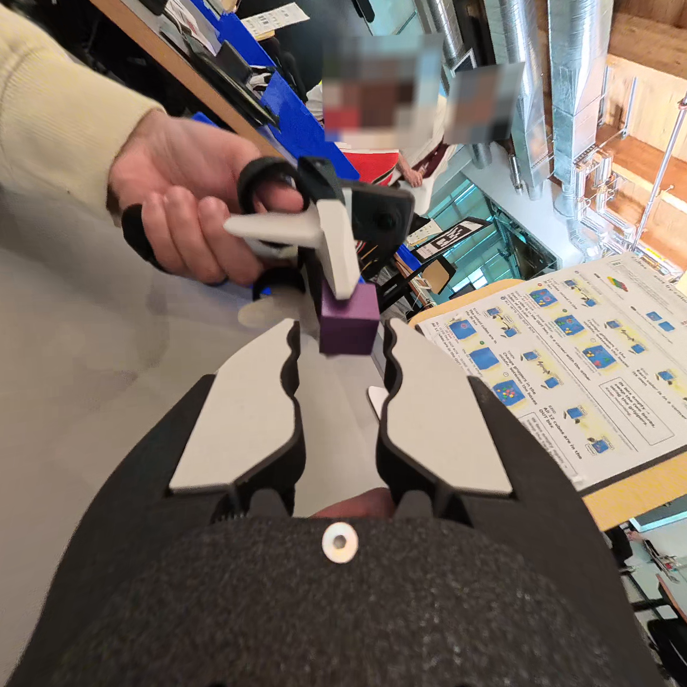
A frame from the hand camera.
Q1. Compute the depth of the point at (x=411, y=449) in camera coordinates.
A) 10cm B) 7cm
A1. B

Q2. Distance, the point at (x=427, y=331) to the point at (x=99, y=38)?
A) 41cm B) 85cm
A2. B

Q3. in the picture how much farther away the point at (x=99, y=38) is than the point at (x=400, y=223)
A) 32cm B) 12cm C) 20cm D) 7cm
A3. A

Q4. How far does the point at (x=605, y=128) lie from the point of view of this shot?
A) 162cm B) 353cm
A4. B

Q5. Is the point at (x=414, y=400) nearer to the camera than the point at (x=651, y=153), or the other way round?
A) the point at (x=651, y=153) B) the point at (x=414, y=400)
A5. B

